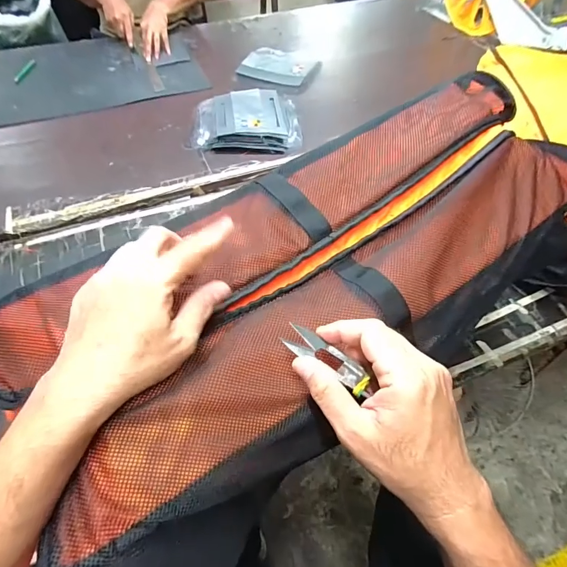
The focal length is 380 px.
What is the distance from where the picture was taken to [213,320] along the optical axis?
351mm

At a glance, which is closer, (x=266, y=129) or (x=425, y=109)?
(x=425, y=109)

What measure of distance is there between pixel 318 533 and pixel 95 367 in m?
1.105

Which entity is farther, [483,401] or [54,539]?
[483,401]

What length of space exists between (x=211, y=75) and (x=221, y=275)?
1.068 meters

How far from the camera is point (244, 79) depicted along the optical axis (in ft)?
3.939

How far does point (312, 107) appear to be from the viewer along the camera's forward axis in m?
1.172

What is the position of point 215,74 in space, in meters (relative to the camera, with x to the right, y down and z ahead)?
(-0.212, -0.648, 1.199)

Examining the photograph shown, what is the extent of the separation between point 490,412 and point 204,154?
48.44 inches

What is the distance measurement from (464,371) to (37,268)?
807 mm

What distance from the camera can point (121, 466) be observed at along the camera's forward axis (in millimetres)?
268

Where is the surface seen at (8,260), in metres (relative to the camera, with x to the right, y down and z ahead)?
(-0.551, -0.045, 0.757)

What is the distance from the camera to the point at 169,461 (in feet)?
0.917

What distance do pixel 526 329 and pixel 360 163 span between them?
0.444 m

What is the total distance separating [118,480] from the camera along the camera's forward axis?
263 millimetres

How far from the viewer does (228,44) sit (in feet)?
4.306

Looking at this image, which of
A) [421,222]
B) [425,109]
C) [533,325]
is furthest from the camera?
[533,325]

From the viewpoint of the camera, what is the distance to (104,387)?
0.244 metres

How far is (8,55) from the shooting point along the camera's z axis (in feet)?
4.142

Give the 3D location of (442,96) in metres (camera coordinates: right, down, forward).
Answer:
(0.207, -0.244, 0.508)

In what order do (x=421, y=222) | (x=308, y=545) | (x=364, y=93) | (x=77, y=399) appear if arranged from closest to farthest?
1. (x=77, y=399)
2. (x=421, y=222)
3. (x=308, y=545)
4. (x=364, y=93)

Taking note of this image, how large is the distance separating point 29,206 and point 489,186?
0.863 m

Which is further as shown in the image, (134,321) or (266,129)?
(266,129)
